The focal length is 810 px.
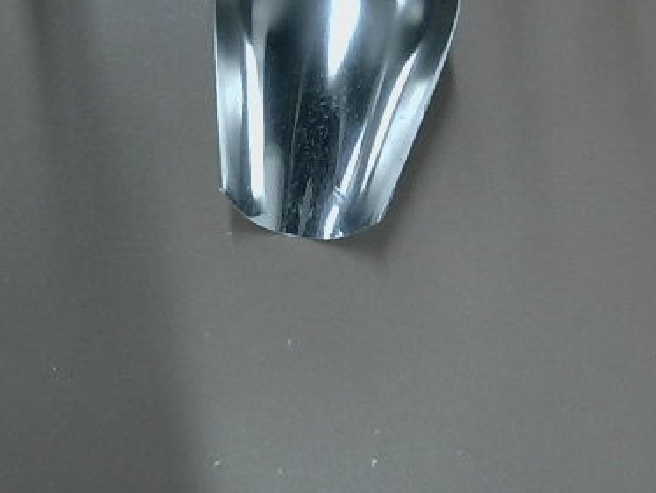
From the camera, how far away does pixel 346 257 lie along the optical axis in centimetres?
35.6

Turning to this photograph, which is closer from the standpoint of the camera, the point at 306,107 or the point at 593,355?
the point at 306,107

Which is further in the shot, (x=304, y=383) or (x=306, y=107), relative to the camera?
(x=304, y=383)

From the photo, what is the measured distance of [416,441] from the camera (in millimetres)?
357

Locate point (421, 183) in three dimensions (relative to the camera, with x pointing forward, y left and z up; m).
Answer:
(0.357, -0.041, 0.028)

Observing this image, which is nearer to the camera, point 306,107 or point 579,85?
point 306,107

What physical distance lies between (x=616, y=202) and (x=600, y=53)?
0.218ft

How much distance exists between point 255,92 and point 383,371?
0.433 ft

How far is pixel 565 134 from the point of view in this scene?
361mm

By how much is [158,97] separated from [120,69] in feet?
0.069

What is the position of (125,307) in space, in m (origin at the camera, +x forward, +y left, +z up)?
(0.351, 0.088, -0.027)

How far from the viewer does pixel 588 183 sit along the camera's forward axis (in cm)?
36.1

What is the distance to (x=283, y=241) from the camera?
354 millimetres

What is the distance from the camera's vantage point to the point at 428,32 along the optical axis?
328 mm

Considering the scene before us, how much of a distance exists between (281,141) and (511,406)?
0.152 metres

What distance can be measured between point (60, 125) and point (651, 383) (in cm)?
28.3

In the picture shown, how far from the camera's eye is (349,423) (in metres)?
0.355

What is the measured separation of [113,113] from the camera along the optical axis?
1.153ft

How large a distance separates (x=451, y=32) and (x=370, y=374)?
0.148 meters

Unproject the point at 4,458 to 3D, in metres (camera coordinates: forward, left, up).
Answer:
(0.348, 0.139, -0.091)

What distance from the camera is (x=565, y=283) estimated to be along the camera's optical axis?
360mm
